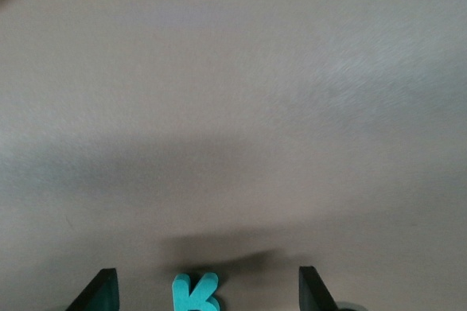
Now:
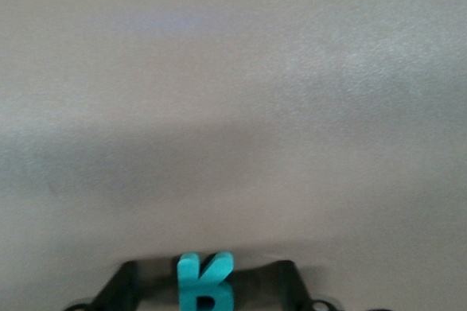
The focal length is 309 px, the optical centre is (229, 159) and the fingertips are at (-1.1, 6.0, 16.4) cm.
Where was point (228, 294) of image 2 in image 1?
[215, 307]
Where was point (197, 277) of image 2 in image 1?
[188, 295]
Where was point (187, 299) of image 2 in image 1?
out of view
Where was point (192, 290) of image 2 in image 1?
[184, 305]
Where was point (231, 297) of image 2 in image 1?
[217, 309]
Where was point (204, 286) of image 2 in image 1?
[194, 302]
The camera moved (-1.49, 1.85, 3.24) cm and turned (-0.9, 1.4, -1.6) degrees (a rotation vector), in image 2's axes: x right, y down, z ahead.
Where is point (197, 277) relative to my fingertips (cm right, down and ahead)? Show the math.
Match in image 1: (188, 295)
Lens distortion: small
With the camera's turn undone = (188, 295) rotated by (0.9, -1.4, 1.6) degrees = (177, 288)
Parallax in x = 177 - 197 = -20 px
Pixels from centre = 177 - 229 = -52 px
Depth = (focal length * move right - pixels from centre * move ahead) / parallax = (309 * (-1.49) - (-52) * 3.24) / (-20) = (-460.41 - (-168.48)) / (-20) = -291.93 / (-20) = 14.6 cm
Right of the camera = (x - centre x) * depth / focal length = (197 - 229) * 14.6 / 309 = -1.5 cm
Down from the camera = (y - centre y) * depth / focal length = (277 - 159) * 14.6 / 309 = 5.6 cm
Offset = (right, down, depth) - fingertips = (-1.5, 5.6, 14.6) - (-1.1, 6.0, 16.4) = (-0.4, -0.4, -1.8) cm
Would the fingertips close on that exact spot? yes
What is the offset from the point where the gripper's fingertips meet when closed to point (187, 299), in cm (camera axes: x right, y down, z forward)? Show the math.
Match in image 1: out of view, so can't triangulate
Depth ≈ 14.5 cm
Right of the camera = (x - centre x) * depth / focal length = (187 - 229) * 14.5 / 309 = -2.0 cm
Down from the camera = (y - centre y) * depth / focal length = (299 - 159) * 14.5 / 309 = 6.6 cm
Offset = (right, down, depth) - fingertips = (-2.0, 6.6, 14.5) - (-1.1, 6.0, 16.4) = (-0.9, 0.6, -1.9) cm
Would the fingertips close on that exact spot? yes
